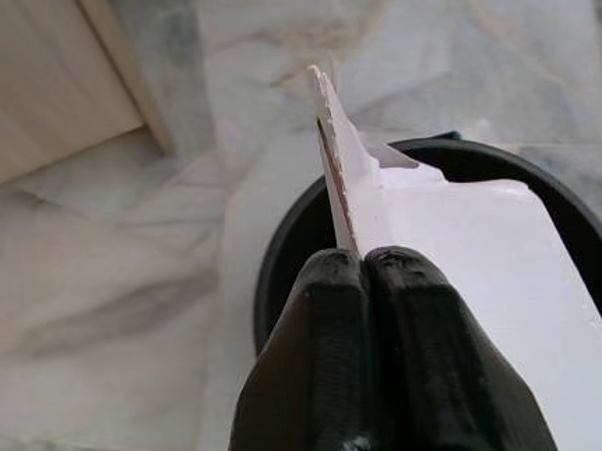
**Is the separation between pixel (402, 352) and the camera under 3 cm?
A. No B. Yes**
A

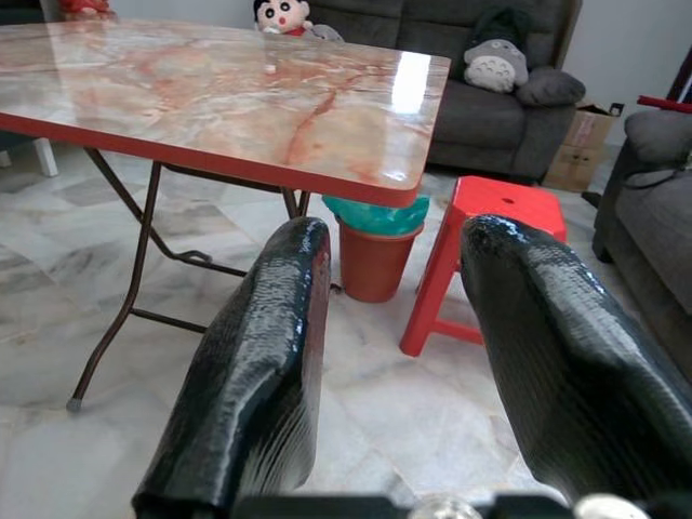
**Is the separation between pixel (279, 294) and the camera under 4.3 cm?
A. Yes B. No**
B

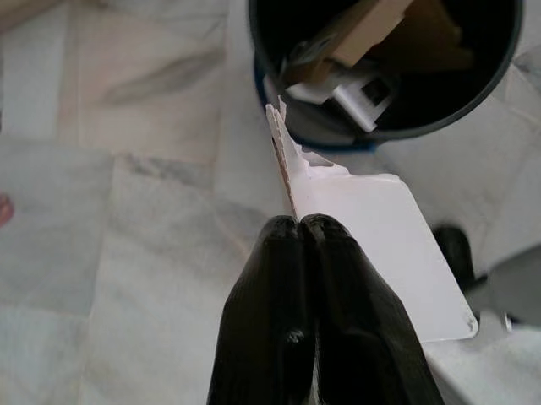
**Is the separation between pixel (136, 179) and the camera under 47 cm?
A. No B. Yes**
A

